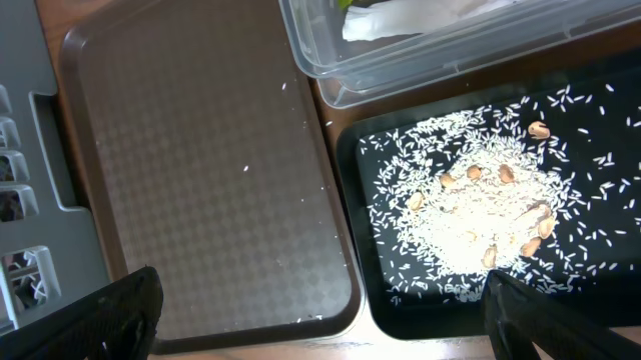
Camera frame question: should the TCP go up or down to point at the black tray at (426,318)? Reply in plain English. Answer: Down, in the camera frame.
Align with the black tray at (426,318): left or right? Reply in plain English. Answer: Hmm, right.
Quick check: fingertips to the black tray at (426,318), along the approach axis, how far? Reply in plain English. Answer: About 14.2 centimeters, forward only.
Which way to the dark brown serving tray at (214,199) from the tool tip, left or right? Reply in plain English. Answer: Looks like left.
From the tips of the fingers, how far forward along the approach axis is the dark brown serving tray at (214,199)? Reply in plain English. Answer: That'd be 24.0 centimeters.
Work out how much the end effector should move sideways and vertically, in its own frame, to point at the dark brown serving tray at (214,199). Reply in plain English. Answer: Shift 11.4 centimeters to the left and 9.7 centimeters down.
